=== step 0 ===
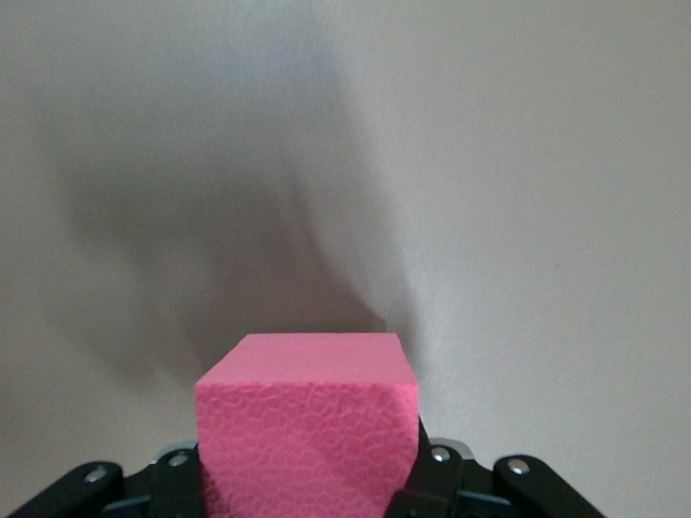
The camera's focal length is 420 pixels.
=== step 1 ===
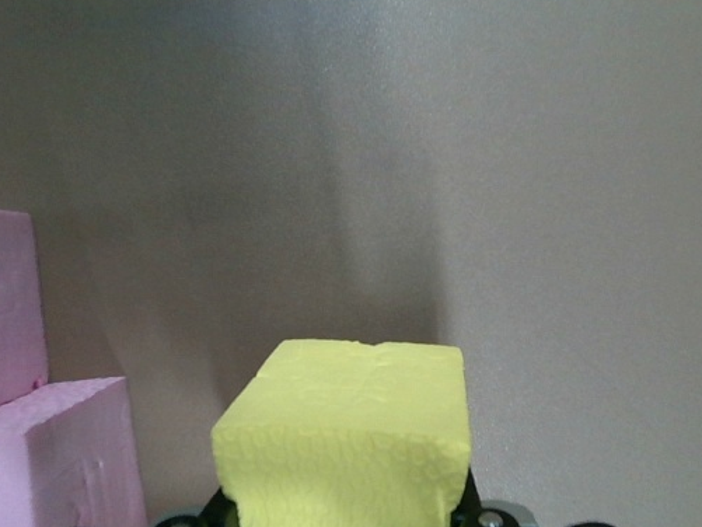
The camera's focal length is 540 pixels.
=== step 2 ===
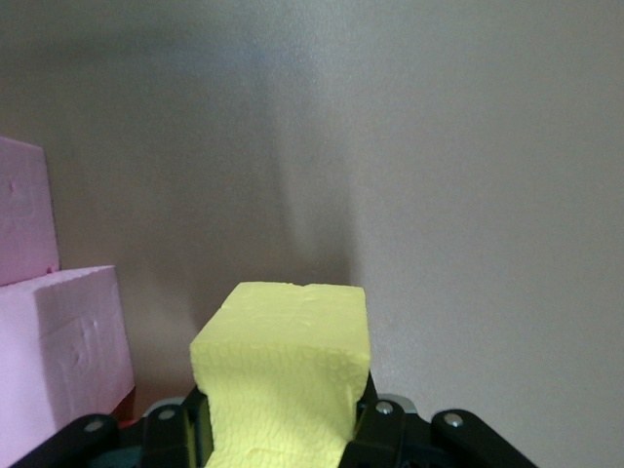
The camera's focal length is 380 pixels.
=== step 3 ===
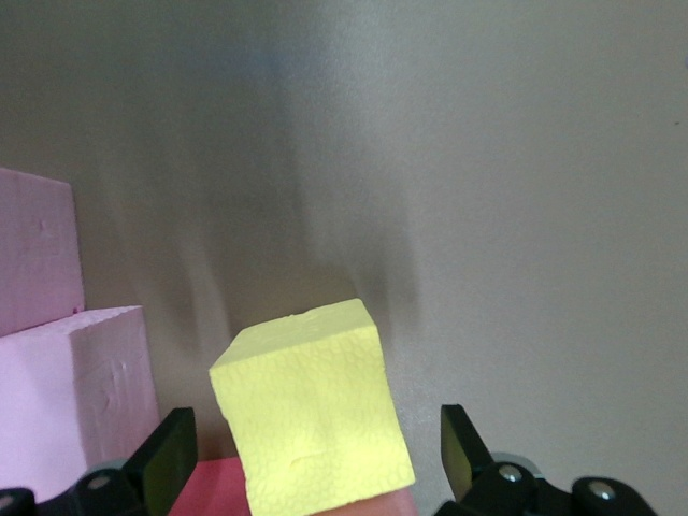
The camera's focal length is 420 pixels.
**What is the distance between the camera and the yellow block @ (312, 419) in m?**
0.137 metres.

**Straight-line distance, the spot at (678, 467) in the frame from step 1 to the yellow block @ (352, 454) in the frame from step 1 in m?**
0.153 metres.

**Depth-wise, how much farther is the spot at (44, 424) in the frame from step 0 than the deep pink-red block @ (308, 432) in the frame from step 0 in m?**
0.059 metres.

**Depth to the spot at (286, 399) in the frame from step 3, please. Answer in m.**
0.137 metres.

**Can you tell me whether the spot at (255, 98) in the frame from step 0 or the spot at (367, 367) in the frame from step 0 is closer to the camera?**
The spot at (367, 367) in the frame from step 0.

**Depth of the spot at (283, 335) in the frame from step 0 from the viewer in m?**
0.167 metres.

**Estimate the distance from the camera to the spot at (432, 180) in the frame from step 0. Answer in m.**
0.174 metres.

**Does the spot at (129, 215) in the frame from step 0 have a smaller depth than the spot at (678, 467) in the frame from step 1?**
Yes.

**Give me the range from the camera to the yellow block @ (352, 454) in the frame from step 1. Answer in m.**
0.118 metres.

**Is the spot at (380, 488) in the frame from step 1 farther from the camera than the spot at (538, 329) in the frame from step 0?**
No.

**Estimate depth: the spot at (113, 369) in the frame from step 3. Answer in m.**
0.164 metres.

